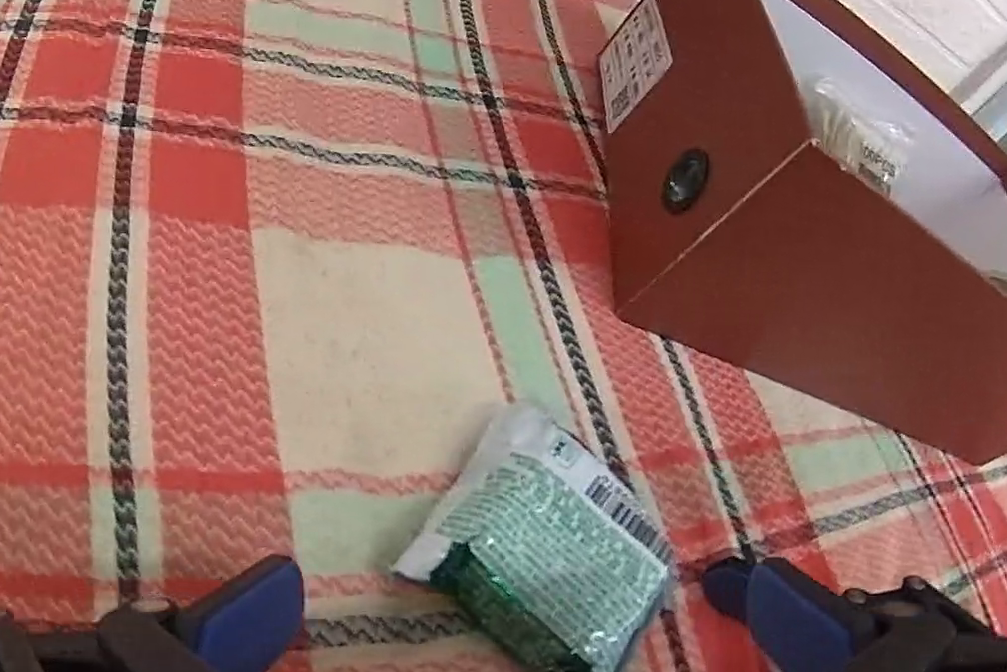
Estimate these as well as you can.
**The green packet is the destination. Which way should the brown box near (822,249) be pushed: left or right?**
Left.

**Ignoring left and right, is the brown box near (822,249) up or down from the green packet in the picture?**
Up.

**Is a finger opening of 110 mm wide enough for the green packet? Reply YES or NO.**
YES.

